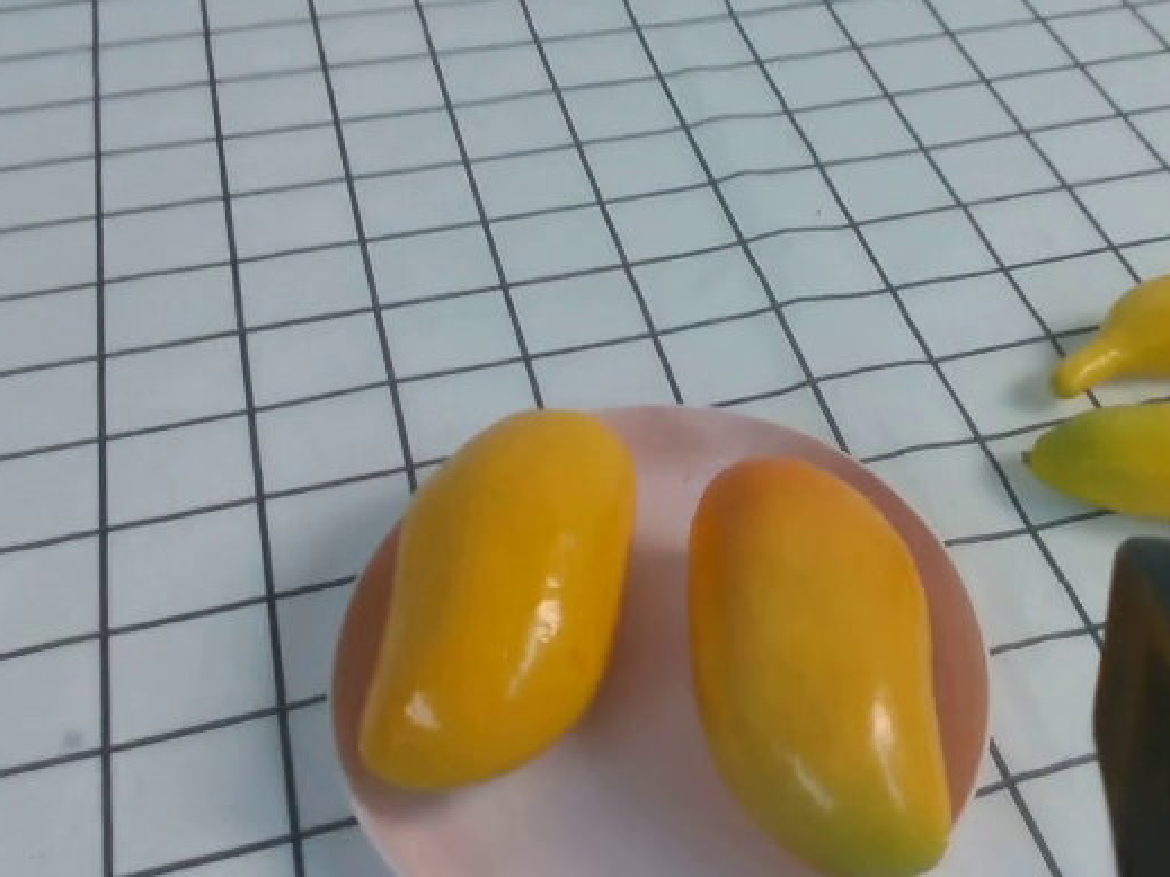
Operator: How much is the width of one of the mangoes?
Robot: Around 6.1 cm
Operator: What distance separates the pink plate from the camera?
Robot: Around 37.6 cm
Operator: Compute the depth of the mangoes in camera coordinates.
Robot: Around 35.4 cm
